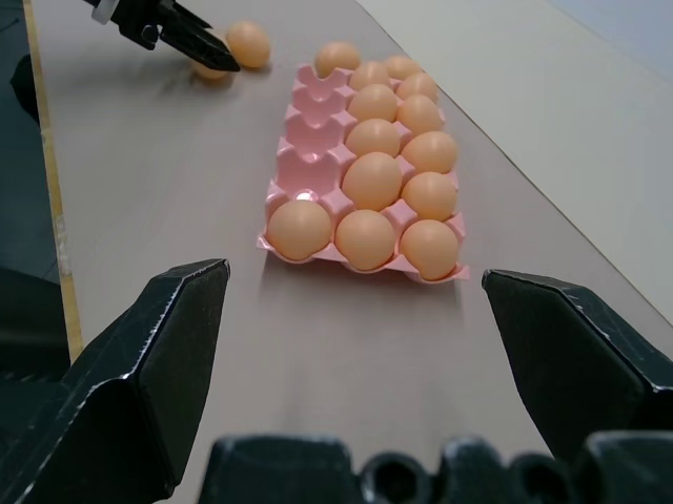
Question: How far back from the lens is pixel [84, 140]?
(a) 322 mm (b) 600 mm
Answer: a

Question: How far is pixel [166, 198] from where the picture was taken?
(a) 152 mm (b) 295 mm (c) 78 mm (d) 573 mm
Answer: b

Question: Say which is nearer to the lens: pixel [140, 106] or pixel [388, 265].
(a) pixel [388, 265] (b) pixel [140, 106]
Answer: a

Question: How far does pixel [414, 379] lie from the point of view of this shot?
(a) 231 mm (b) 423 mm
Answer: a

Question: Of pixel [296, 401] and pixel [86, 81], which is a longer way from the camera?
(a) pixel [296, 401] (b) pixel [86, 81]
Answer: b

Question: Q: distance between pixel [86, 81] and pixel [166, 198]?
(a) 98 mm (b) 170 mm (c) 295 mm (d) 57 mm
Answer: b

Question: Checking: how far is pixel [414, 379] from pixel [388, 265]?
(a) 67 mm (b) 217 mm (c) 121 mm (d) 392 mm
Answer: a

Question: For the log: distance between pixel [296, 401] and pixel [84, 140]?
(a) 101 mm (b) 262 mm (c) 162 mm (d) 424 mm
Answer: b

